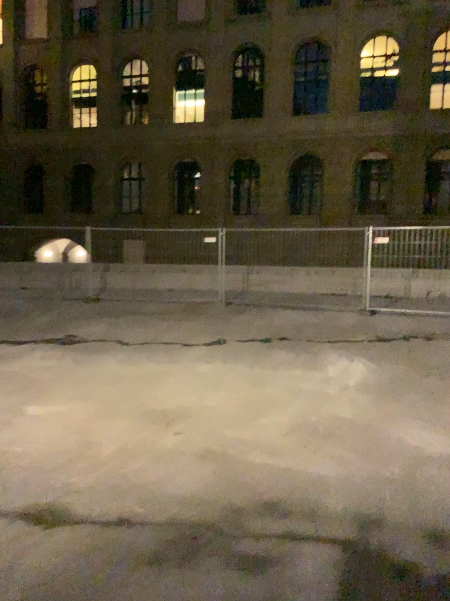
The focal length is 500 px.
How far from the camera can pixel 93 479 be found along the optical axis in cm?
344

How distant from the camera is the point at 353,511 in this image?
297 cm

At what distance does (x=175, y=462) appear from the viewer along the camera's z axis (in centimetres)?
370

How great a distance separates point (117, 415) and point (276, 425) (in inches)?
57.8

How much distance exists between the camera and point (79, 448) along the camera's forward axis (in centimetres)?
393

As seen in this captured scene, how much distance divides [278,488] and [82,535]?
125 centimetres

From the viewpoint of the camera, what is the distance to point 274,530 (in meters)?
2.79

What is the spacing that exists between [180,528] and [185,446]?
1171 mm

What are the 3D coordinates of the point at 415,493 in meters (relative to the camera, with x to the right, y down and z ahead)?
(1.21, 1.26, 3.18)

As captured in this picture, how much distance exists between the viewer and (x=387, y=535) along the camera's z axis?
107 inches

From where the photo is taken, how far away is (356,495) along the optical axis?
125 inches

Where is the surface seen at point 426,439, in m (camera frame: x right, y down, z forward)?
(1.62, 1.16, 4.02)

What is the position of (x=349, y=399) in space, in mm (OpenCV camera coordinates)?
(1231, 1033, 4941)

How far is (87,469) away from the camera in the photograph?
3582mm

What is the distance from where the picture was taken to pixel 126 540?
272 cm
